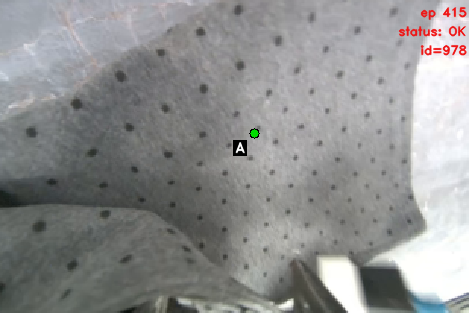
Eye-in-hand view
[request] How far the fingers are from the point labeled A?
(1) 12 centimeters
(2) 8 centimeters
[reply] 2
